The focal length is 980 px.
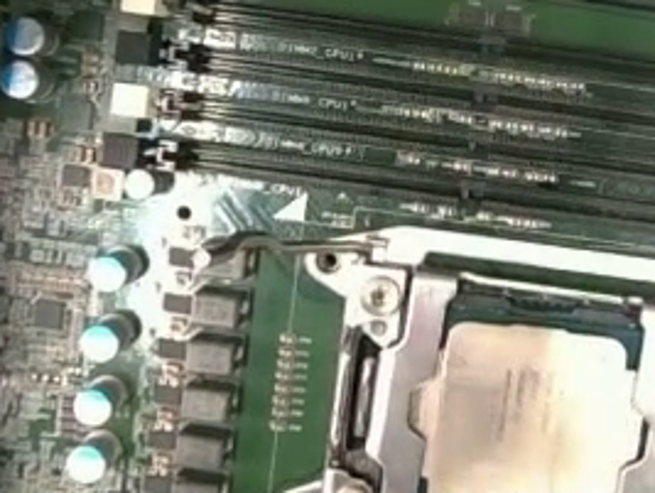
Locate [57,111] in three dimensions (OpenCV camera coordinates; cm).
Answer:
(-5.7, -2.9, 21.6)

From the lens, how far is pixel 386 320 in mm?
210

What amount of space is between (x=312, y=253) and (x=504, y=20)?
6.4cm

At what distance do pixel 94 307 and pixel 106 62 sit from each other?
53 millimetres

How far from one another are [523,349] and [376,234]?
0.130 feet

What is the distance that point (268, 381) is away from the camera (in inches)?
8.61

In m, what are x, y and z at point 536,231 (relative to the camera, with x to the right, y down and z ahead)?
(0.045, -0.003, 0.206)

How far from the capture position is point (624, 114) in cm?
20.0

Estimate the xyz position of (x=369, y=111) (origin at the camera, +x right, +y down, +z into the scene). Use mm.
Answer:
(9, -29, 206)

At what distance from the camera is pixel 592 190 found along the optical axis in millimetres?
203

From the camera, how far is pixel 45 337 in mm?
223

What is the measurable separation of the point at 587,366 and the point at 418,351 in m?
0.036

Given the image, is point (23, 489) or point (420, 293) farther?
point (23, 489)

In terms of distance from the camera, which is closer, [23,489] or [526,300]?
[526,300]

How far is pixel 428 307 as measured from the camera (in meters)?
0.205

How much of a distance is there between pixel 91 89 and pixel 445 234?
0.081 m

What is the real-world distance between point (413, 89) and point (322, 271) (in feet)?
0.143

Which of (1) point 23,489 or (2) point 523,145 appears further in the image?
(1) point 23,489

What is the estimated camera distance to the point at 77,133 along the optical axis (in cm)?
21.6

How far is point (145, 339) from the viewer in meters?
0.221

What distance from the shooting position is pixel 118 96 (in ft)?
0.640
